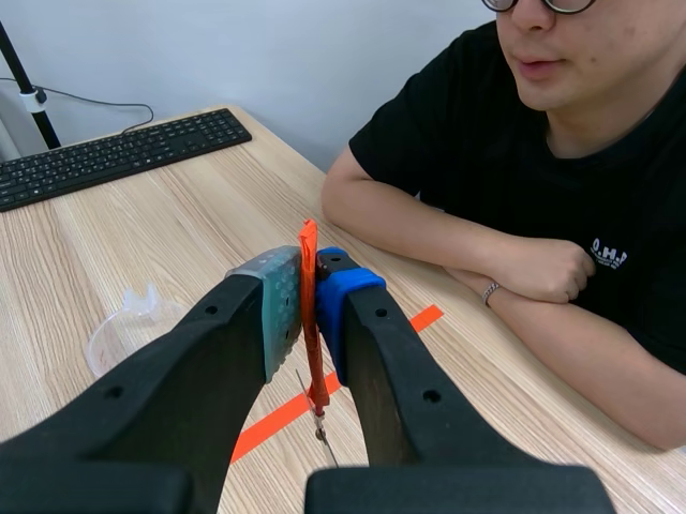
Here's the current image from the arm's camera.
1. Estimate depth: the spot at pixel x=230, y=489. [millimeters]
382 mm
2. How far away from the viewer does the spot at pixel x=591, y=333 sit? [millimeters]
454 mm
3. Estimate the camera's range to the spot at pixel x=555, y=450. [millimeters]
428 mm
4. the camera and the spot at pixel x=595, y=33 more than 200 mm apart?
Yes
5. What depth would a depth sensor at the camera report for the spot at pixel x=153, y=125? [millimeters]
788 mm
